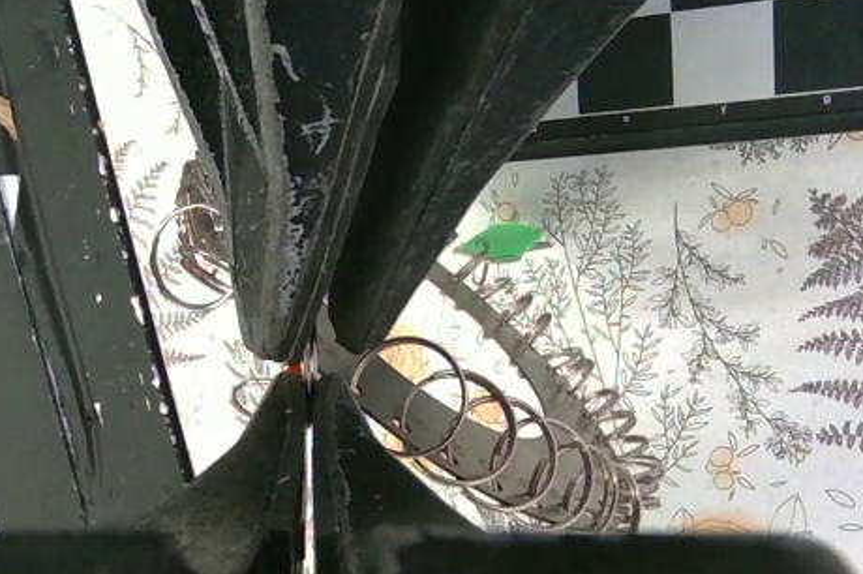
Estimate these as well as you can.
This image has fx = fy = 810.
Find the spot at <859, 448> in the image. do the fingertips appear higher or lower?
The fingertips are higher in the image.
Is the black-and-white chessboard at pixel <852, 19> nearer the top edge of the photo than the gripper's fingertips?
Yes.
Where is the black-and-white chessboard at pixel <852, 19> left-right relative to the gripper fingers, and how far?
Should be 197 mm right.
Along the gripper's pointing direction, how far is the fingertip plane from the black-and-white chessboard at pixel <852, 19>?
Roughly 182 mm ahead of the tips.
